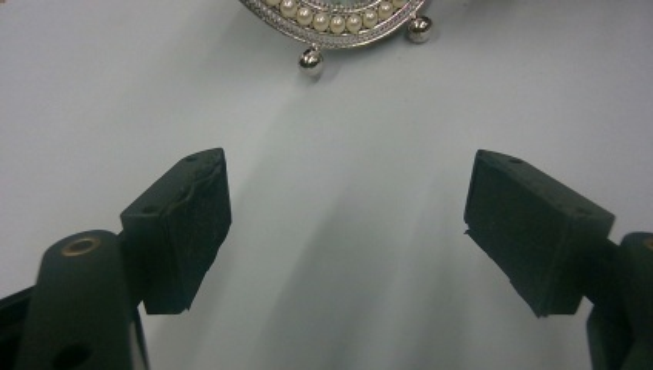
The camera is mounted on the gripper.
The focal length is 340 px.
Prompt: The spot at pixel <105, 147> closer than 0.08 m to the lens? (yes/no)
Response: No

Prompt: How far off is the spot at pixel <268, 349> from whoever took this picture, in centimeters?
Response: 11.1 cm

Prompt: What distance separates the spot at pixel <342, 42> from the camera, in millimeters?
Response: 163 mm

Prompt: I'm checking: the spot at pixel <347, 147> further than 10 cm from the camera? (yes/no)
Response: Yes

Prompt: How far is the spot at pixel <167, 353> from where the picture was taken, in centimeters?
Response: 11.7 cm

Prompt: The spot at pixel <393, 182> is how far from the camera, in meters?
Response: 0.133 m

